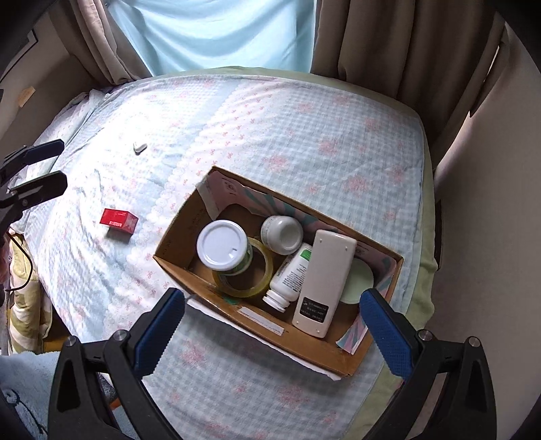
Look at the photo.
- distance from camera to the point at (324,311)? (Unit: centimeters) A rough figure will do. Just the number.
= 27
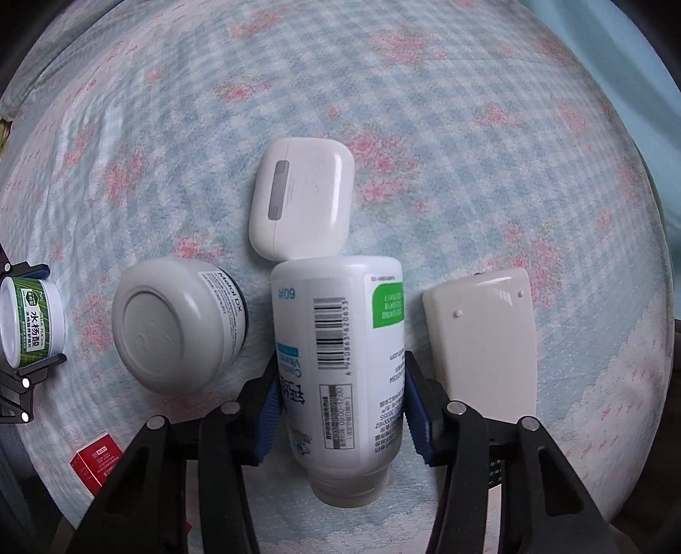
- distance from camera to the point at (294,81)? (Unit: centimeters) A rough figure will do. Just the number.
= 11
